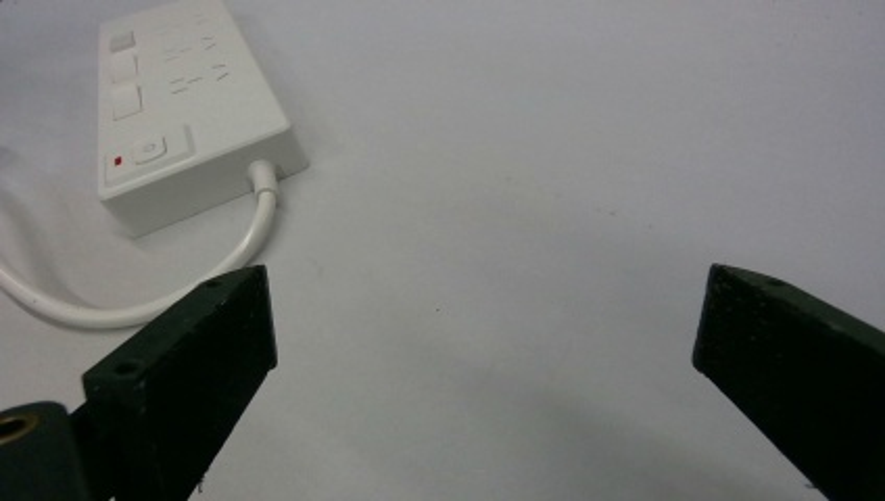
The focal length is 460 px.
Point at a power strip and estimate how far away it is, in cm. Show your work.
Pixel: (193, 117)
Edge pixels: (98, 139), (261, 73)
Span in the image = sqrt((261 - 98)**2 + (139 - 73)**2) = 176 px
Real span ~ 8.3 cm
Distance from the camera = focal length * real span / span in the image = 460 * 8.3 / 176 = 21.7 cm
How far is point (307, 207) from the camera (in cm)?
20.3
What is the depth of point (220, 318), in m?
0.075
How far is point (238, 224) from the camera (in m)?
0.201
